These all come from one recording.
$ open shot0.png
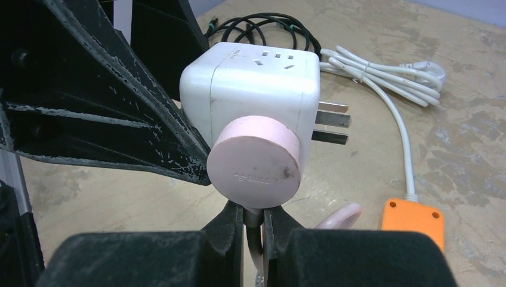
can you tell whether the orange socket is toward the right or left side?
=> right
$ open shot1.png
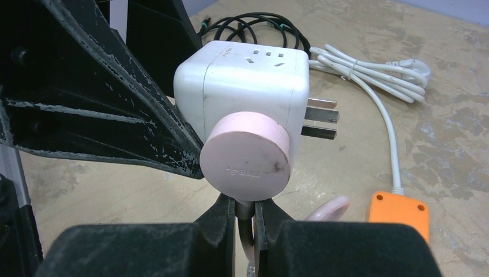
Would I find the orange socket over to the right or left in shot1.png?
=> right
